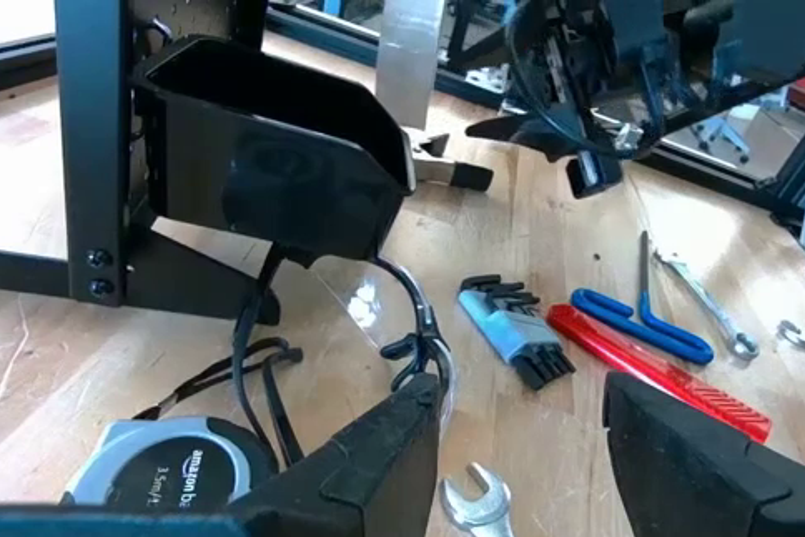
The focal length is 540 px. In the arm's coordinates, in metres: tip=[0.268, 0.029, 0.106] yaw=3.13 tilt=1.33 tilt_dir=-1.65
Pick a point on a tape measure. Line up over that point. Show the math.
Tape measure: at (163, 466)
Spot straight below the gripper: below the picture
Offset right in the picture ~ -0.087 m
Offset up in the picture ~ 0.026 m
Picture right, in the arm's axes = (cos(yaw), sin(yaw)) = (cos(3.13), sin(3.13)) = (-1.000, 0.012)
Picture up, in the arm's axes = (-sin(yaw), cos(yaw)) = (-0.012, -1.000)
Move = offset right * picture right + offset up * picture up = -0.087 * (-1.000, 0.012) + 0.026 * (-0.012, -1.000) = (0.087, -0.027) m
Target = tip + move = (0.268, 0.029) + (0.087, -0.027) = (0.355, 0.002) m
Length of the move = sqrt(0.087**2 + (-0.027)**2) = 0.091 m
Lined up before the move (within 0.02 m)? 0.091 >= 0.02, so no
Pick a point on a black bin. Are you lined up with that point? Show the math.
Black bin: at (270, 142)
Spot straight below the gripper: below the picture
Offset right in the picture ~ -0.091 m
Offset up in the picture ~ 0.122 m
Picture right, in the arm's axes = (cos(yaw), sin(yaw)) = (cos(3.13), sin(3.13)) = (-1.000, 0.012)
Picture up, in the arm's axes = (-sin(yaw), cos(yaw)) = (-0.012, -1.000)
Move = offset right * picture right + offset up * picture up = -0.091 * (-1.000, 0.012) + 0.122 * (-0.012, -1.000) = (0.090, -0.123) m
Target = tip + move = (0.268, 0.029) + (0.090, -0.123) = (0.358, -0.094) m
Length of the move = sqrt(0.090**2 + (-0.123)**2) = 0.152 m
Lined up (within 0.02 m)? 0.152 >= 0.02, so no
